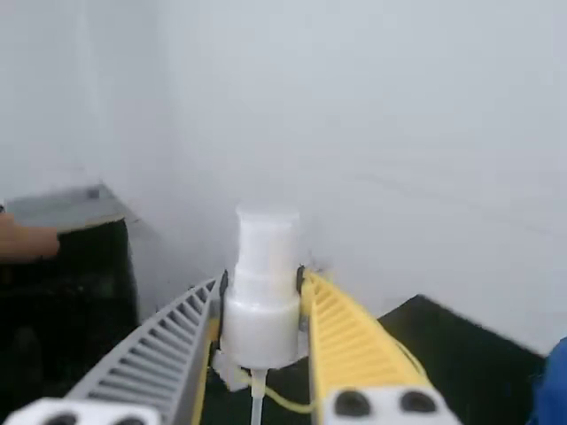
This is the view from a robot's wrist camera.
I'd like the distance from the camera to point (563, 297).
around 0.378 m
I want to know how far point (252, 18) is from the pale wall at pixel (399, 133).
around 0.276 m
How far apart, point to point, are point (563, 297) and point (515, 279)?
around 0.043 m
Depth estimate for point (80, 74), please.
around 1.027 m
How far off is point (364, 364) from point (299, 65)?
around 0.500 m
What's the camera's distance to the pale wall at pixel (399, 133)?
around 0.456 m
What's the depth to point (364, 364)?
around 0.088 m
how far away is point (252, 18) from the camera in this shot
around 0.572 m
